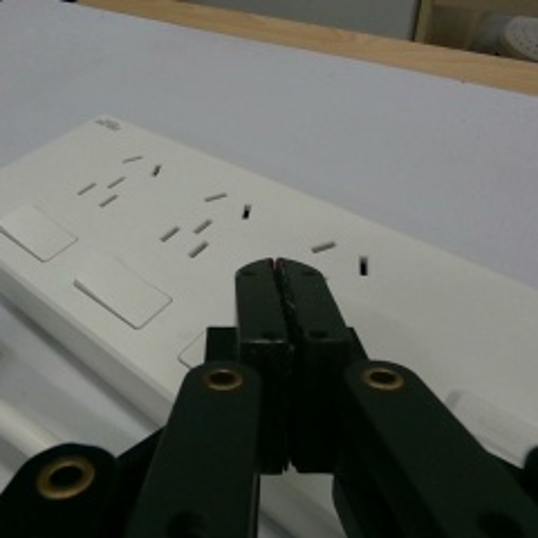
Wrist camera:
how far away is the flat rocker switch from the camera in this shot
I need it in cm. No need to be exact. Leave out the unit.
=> 14
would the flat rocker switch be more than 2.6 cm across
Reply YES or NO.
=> NO
